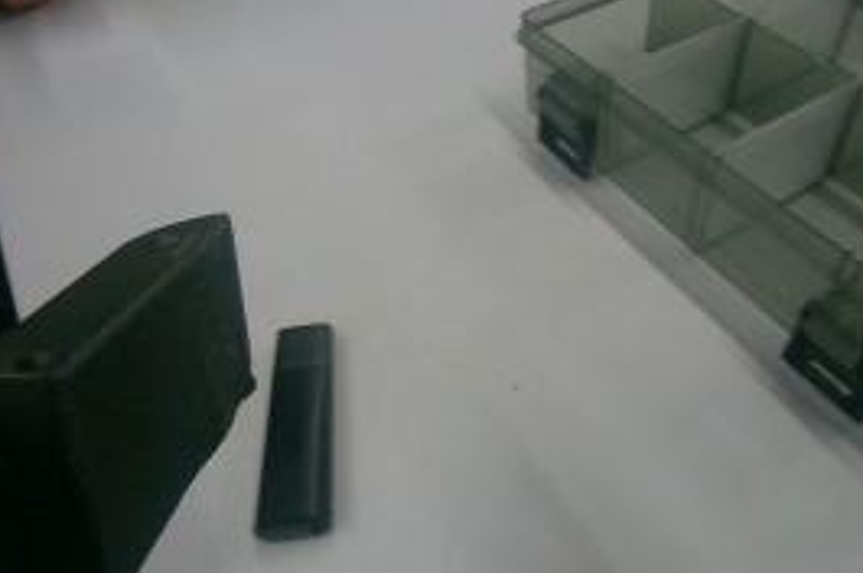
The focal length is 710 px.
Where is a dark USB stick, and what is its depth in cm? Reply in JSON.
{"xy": [294, 476], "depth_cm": 17.4}
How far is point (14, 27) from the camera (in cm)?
35.0
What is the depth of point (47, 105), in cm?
30.3
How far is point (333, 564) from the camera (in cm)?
16.7
